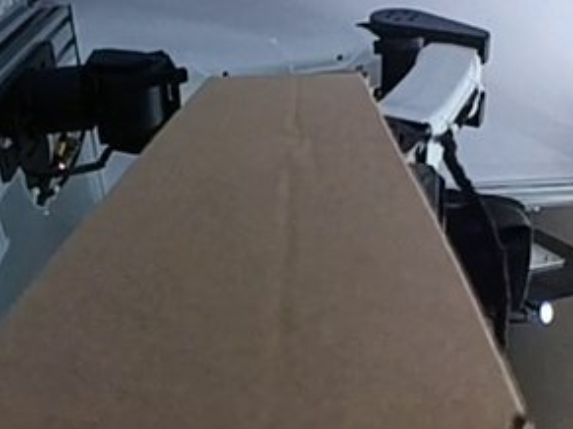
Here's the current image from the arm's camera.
Operator: Is the camera closer to the surface at (x=570, y=85) than to the surface at (x=184, y=341)? (Y/N)
Robot: N.
Operator: What's the camera depth reading for the surface at (x=518, y=122)? A rough figure will do.
Robot: 33 inches.
Operator: What depth does the camera see the surface at (x=357, y=60) at? A rough figure will do.
Robot: 24 inches.
Operator: How far off is the surface at (x=524, y=87) from whoever took this picture? A rough figure will do.
Robot: 32 inches.
Operator: How far is the surface at (x=503, y=54) from me, looking through this camera? A rough figure will do.
Robot: 31 inches.
Operator: From the camera, how far is the surface at (x=455, y=63)? A rough figure will do.
Robot: 21 inches.
